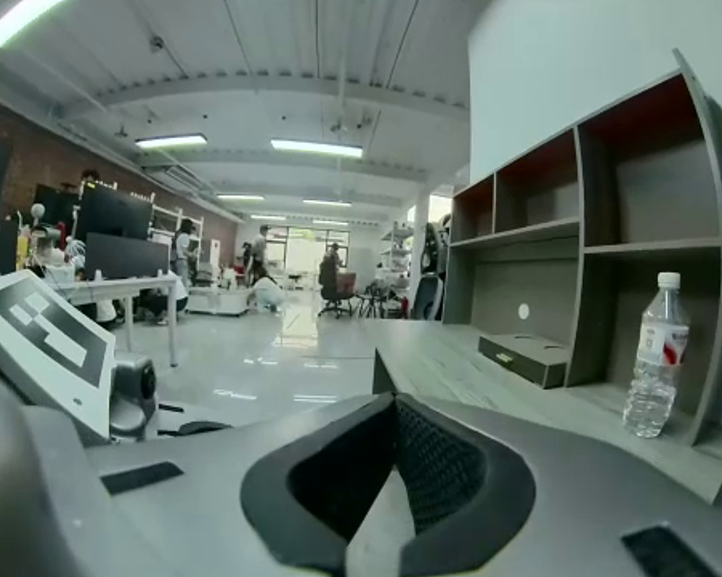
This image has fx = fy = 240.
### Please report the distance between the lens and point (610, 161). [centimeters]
roughly 33.3cm

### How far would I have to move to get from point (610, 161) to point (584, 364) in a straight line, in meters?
roughly 0.472m

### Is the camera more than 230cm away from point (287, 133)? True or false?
true

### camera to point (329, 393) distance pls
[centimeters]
roughly 197.6cm

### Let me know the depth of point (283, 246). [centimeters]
roughly 504.4cm

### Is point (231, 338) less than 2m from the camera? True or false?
false

